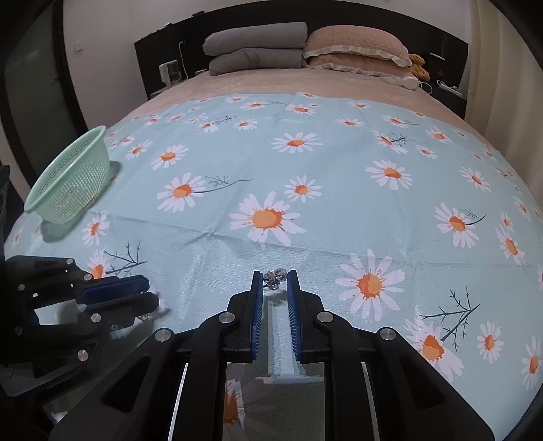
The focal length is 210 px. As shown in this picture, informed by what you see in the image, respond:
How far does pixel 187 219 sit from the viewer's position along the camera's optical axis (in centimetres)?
18.9

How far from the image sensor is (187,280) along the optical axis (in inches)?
5.88

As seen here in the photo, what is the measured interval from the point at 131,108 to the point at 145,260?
2.252 meters

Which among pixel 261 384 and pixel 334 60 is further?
pixel 334 60

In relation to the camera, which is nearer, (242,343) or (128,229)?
(242,343)

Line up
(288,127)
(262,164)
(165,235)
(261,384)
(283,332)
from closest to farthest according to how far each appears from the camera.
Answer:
(261,384), (283,332), (165,235), (262,164), (288,127)

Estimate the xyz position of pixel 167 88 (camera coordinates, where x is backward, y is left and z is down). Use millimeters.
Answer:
(-1277, 844, -1117)

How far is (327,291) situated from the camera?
0.452 ft

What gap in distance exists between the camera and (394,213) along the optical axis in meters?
0.176

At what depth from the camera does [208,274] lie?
0.500ft

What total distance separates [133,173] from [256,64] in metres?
1.178

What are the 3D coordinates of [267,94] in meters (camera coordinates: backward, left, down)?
(-0.476, 0.011, -0.349)

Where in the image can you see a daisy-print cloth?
[339, 176]

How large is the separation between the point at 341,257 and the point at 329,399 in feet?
0.387

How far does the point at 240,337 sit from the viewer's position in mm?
71

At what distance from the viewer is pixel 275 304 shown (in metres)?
0.136

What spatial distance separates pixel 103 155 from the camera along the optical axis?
0.785ft

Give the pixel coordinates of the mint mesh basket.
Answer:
[73,176]

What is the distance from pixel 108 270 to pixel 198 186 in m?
0.134
